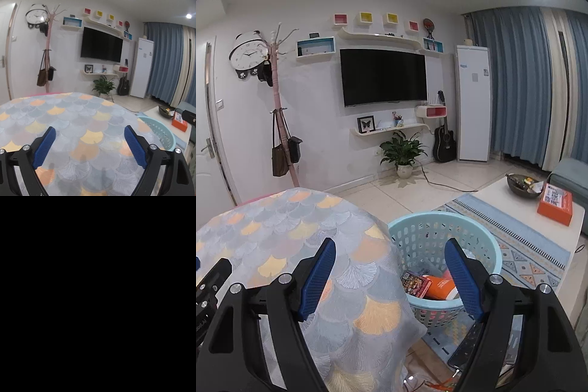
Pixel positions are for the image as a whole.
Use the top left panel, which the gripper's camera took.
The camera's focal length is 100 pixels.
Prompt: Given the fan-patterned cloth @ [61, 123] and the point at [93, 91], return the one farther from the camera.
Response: point at [93, 91]

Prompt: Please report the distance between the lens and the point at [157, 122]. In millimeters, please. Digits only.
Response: 454

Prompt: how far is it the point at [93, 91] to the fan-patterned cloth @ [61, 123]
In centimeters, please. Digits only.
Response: 200

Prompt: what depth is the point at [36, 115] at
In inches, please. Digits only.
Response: 10

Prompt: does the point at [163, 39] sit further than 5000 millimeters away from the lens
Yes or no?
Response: no

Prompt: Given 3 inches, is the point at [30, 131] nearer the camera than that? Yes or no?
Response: no

